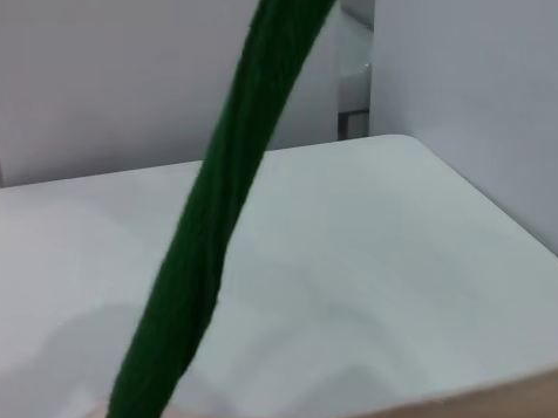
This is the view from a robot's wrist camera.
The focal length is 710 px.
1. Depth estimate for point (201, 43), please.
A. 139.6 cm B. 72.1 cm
B
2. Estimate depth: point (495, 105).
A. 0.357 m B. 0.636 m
B
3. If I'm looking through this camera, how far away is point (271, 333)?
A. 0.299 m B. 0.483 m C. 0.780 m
B
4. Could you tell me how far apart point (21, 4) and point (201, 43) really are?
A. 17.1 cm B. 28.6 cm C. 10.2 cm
A
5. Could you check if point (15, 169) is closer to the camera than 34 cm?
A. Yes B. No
B
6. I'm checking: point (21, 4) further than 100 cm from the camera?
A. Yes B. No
B
